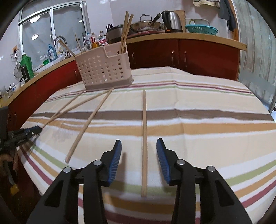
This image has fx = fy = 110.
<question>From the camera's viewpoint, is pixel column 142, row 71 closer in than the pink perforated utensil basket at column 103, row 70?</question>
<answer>Nope.</answer>
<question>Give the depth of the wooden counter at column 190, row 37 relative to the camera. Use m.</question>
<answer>Around 0.406 meters.</answer>
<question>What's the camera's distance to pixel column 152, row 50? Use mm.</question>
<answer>Around 627 millimeters.</answer>
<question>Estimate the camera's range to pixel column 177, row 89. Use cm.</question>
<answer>Around 25.8 centimeters.</answer>
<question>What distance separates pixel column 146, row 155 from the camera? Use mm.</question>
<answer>Around 134 millimeters.</answer>
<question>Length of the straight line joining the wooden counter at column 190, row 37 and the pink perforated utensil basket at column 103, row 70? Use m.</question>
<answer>Around 0.501 meters.</answer>
